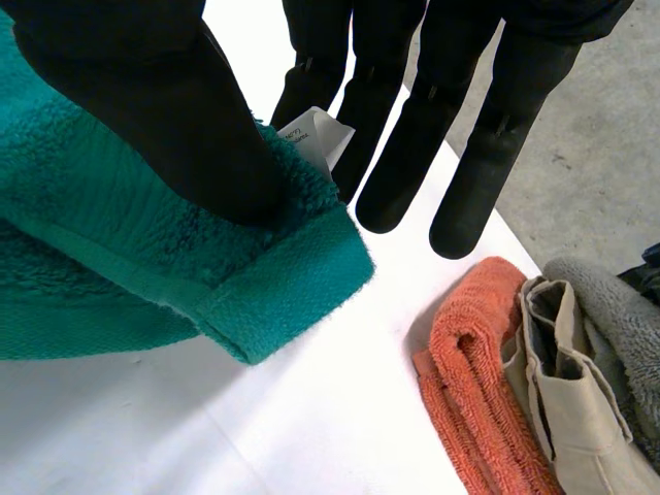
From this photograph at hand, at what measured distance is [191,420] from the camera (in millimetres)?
156

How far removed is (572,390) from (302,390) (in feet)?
0.423

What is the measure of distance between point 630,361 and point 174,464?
0.232 m

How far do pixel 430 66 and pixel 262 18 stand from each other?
0.344m

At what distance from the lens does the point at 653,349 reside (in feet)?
0.704

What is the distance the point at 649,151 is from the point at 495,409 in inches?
18.15

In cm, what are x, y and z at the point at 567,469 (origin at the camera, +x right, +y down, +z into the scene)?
(12.1, 11.4, 20.2)

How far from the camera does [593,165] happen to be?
53.7cm

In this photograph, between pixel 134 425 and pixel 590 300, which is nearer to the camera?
pixel 134 425

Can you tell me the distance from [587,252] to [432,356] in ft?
1.513

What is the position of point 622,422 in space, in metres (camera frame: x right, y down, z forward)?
(0.147, 0.088, 0.199)

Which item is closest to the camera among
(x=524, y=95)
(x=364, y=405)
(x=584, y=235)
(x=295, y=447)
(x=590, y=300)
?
(x=524, y=95)

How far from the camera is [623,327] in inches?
9.38

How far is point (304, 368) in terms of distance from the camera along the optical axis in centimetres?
20.5

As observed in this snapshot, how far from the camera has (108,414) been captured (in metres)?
0.139

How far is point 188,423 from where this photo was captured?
154 millimetres

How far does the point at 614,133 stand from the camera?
0.513 metres

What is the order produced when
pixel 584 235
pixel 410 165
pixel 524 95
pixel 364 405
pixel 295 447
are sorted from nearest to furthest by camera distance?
pixel 524 95 → pixel 410 165 → pixel 295 447 → pixel 364 405 → pixel 584 235

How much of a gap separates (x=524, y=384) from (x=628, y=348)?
0.060 m

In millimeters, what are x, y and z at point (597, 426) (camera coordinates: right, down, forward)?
(128, 86, 189)

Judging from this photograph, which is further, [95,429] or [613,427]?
[613,427]

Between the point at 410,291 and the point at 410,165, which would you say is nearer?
the point at 410,165

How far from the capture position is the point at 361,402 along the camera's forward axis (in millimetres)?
219
